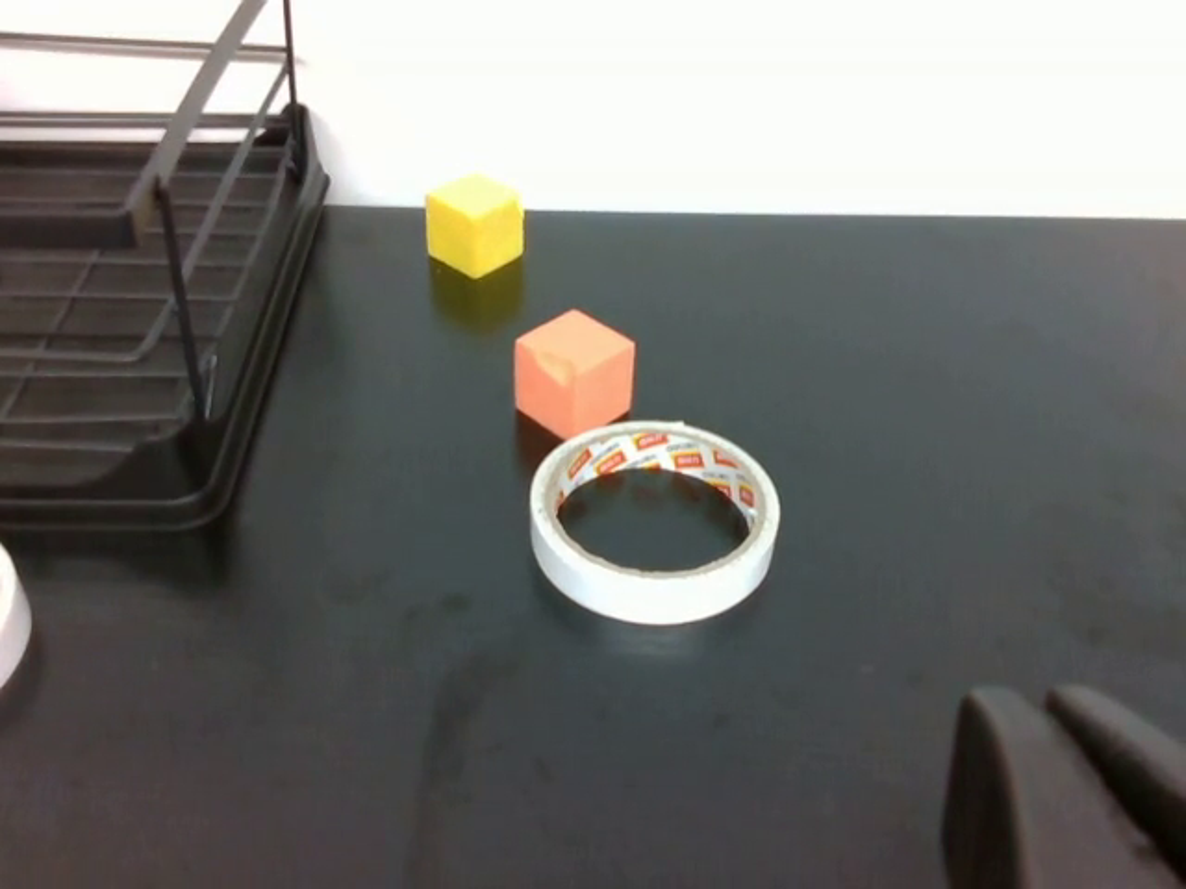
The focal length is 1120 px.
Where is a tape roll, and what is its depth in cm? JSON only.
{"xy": [627, 593], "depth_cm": 38.5}
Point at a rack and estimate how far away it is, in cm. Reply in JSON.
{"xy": [100, 399], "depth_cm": 46.1}
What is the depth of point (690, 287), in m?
0.56
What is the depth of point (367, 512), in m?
0.43
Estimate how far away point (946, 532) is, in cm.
43.5
